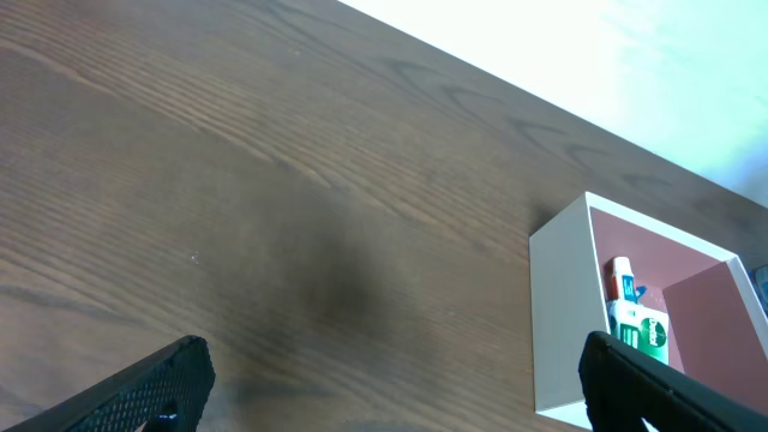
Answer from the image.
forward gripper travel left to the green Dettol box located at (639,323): 218 millimeters.
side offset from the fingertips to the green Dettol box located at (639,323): Right 242 millimeters.
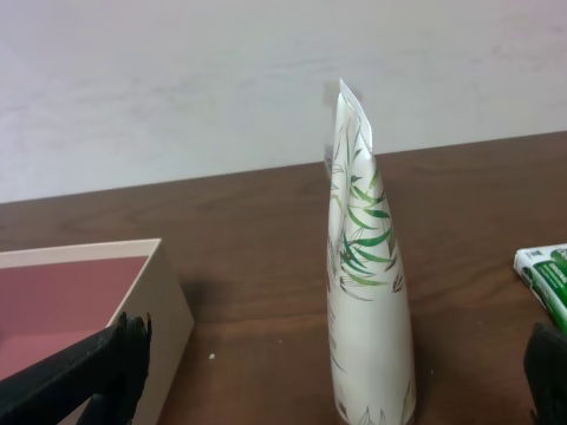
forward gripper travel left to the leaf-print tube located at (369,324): 69 millimeters.
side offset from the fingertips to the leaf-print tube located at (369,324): Right 15 millimeters.
